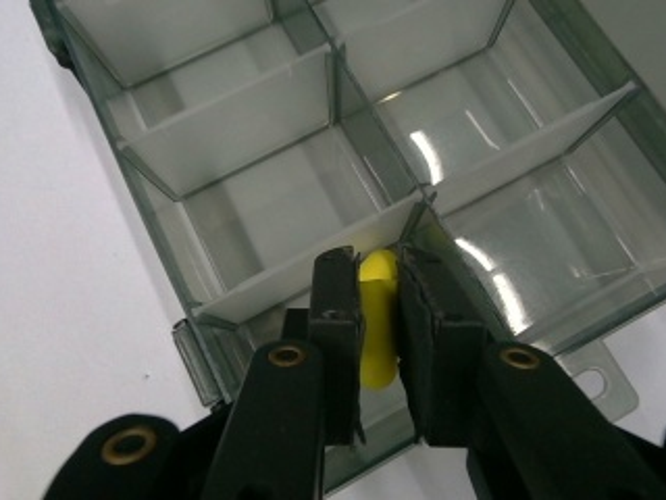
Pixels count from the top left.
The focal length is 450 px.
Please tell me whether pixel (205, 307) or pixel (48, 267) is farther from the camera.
Pixel (48, 267).
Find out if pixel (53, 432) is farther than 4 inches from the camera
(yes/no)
Yes.
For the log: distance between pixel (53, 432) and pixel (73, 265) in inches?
About 2.1 inches.
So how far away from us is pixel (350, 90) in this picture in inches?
About 4.9 inches.
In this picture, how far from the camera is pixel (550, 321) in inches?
About 5.7 inches.
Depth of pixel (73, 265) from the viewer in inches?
About 6.0 inches.
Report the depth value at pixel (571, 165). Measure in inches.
About 6.1 inches.
